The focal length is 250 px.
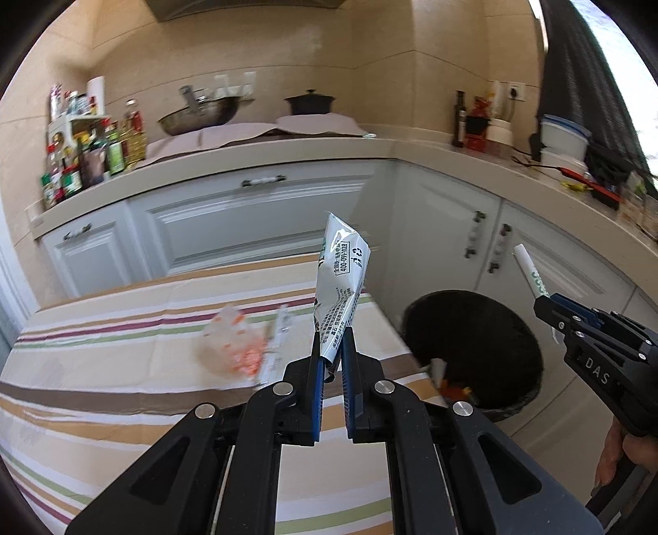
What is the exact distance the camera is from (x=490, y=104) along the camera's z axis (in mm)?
685

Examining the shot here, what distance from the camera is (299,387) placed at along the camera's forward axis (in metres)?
0.081

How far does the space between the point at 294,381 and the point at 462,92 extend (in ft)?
3.463

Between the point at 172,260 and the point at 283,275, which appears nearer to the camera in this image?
the point at 283,275

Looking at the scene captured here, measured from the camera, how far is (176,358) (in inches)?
9.59

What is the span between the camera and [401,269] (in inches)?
33.70

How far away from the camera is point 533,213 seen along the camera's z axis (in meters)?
0.361

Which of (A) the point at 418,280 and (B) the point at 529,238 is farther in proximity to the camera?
(A) the point at 418,280

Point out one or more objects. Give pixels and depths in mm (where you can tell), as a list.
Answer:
- orange-printed clear wrapper (232, 350)
- dark pot (311, 103): 760 mm
- striped table (103, 390)
- wok (197, 117): 592 mm
- silver printed sachet (339, 288): 127 mm
- thin silver sachet (279, 333): 266 mm

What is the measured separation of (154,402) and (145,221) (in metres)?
0.556

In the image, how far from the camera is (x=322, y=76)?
3.071ft

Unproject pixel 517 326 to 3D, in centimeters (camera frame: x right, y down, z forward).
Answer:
(35.9, 9.8, 38.8)

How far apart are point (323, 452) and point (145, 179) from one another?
2.214 ft

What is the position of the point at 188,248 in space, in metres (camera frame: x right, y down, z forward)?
(-0.414, -0.080, 0.637)

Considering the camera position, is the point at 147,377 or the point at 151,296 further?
the point at 151,296

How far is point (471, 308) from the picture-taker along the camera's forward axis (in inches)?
18.01

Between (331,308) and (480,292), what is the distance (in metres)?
0.558

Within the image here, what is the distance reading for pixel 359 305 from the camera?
1.076ft
